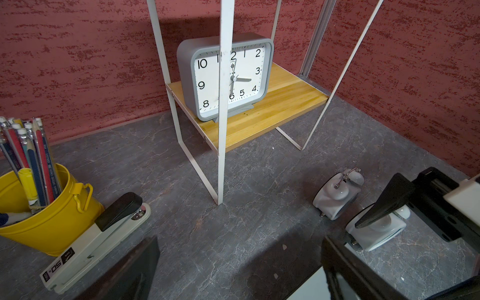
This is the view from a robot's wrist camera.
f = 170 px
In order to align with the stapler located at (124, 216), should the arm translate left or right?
I'd say left.

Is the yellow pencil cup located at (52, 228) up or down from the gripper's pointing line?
You'd move down.

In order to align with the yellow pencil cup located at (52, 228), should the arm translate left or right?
I'd say left.

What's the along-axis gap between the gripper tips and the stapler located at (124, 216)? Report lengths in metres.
Around 0.139 metres forward.

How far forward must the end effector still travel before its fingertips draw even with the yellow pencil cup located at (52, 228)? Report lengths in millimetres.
96 millimetres along the approach axis.

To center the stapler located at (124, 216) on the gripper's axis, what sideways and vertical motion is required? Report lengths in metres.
Move the gripper 0.189 metres left and 0.130 metres down.

